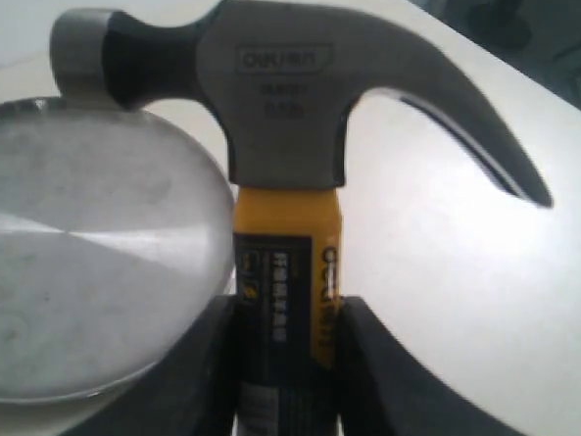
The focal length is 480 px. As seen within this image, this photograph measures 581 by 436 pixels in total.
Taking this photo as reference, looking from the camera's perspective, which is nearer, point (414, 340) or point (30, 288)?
point (30, 288)

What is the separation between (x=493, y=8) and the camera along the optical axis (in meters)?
2.028

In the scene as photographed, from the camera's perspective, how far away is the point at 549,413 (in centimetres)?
37.1

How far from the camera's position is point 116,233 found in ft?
1.220

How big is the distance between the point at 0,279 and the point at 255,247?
0.992 feet

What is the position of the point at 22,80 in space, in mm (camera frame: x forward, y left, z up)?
(439, 246, 126)

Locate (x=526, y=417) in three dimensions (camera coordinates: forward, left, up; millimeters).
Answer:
(365, -173, -146)

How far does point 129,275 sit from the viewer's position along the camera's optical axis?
0.355 metres

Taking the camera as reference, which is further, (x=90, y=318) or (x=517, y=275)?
(x=517, y=275)

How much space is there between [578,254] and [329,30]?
1.571 feet

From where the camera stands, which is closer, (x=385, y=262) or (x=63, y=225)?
(x=63, y=225)

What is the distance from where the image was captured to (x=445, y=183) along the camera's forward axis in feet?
1.618

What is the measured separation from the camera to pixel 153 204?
15.51 inches

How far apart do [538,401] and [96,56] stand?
0.398 m

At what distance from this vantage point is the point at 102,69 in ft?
0.314

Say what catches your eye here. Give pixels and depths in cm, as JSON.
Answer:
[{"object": "plate", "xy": [71, 254], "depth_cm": 35.4}]

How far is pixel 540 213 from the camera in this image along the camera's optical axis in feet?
1.638

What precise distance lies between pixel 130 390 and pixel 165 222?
32.0 cm
